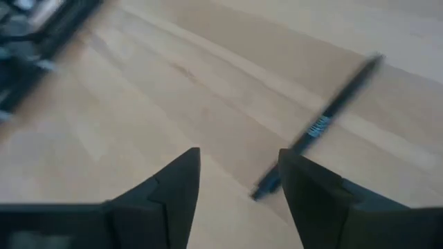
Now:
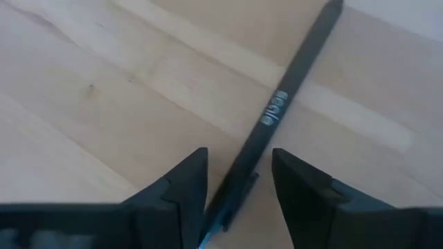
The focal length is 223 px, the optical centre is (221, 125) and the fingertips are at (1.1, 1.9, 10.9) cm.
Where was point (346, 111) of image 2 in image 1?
[374, 134]
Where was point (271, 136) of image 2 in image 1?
[315, 145]
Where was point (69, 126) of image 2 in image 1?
[191, 133]
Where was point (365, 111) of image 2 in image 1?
[389, 135]
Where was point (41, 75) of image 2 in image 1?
[180, 103]
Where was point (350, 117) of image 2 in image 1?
[377, 138]
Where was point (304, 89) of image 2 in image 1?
[344, 116]
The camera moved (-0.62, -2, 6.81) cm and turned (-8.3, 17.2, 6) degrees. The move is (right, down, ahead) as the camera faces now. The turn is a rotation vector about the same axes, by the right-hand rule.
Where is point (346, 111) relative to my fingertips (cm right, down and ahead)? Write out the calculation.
In image 1: (374, 134)
Lens distortion: small
With the camera's turn undone = (374, 134) rotated by (8.3, -17.2, -6) degrees = (290, 92)
Disparity in x = 290 - 346 = -56 px
Pixels from centre = 290 - 221 = 69 px
Depth = (focal length * move right - pixels from centre * move ahead) / disparity = (223 * (-0.62) - 69 * 6.81) / (-56) = (-138.26 - 469.89) / (-56) = -608.15 / (-56) = 10.9 cm
Right of the camera = (x - centre x) * depth / focal length = (346 - 221) * 10.9 / 223 = 6.1 cm
Down from the camera = (y - centre y) * depth / focal length = (111 - 125) * 10.9 / 223 = -0.7 cm
Offset = (right, down, depth) - fingertips = (6.1, -0.7, 10.9) - (1.1, 1.9, 10.9) = (5.0, -2.6, 0.0) cm
Would closing now pinch that exact spot? no
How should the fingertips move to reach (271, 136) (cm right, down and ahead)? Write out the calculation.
In image 1: (315, 145)
Lens distortion: small
With the camera's turn undone = (315, 145) rotated by (8.3, -17.2, -6) degrees = (243, 106)
Disparity in y = 106 - 136 = -30 px
Pixels from centre = 106 - 125 = -19 px
Depth = (focal length * move down - pixels from centre * move ahead) / disparity = (223 * (-2) - (-19) * 6.81) / (-30) = (-446 - (-129.39)) / (-30) = -316.61 / (-30) = 10.6 cm
Right of the camera = (x - centre x) * depth / focal length = (271 - 221) * 10.6 / 223 = 2.4 cm
Down from the camera = (y - centre y) * depth / focal length = (136 - 125) * 10.6 / 223 = 0.5 cm
Offset = (right, down, depth) - fingertips = (2.4, 0.5, 10.6) - (1.1, 1.9, 10.9) = (1.3, -1.4, -0.3) cm
Would closing now pinch that exact spot? maybe
